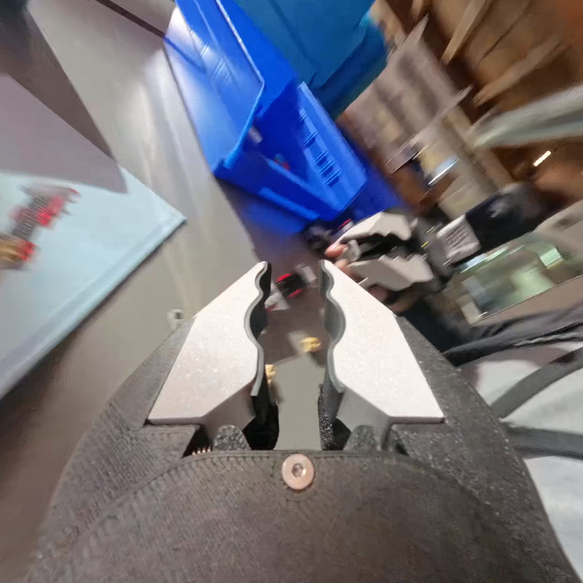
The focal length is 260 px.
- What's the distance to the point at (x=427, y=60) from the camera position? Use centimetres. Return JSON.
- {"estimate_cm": 141.0}
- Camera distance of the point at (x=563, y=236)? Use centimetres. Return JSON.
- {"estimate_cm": 431.4}
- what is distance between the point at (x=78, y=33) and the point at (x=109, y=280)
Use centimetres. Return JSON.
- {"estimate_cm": 27.1}
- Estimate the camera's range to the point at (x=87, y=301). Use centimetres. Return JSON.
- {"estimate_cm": 13.4}
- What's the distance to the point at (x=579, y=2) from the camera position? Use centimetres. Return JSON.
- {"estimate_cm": 230.1}
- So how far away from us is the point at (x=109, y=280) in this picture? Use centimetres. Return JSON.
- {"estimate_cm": 14.8}
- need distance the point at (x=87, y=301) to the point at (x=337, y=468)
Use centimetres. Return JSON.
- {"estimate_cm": 14.1}
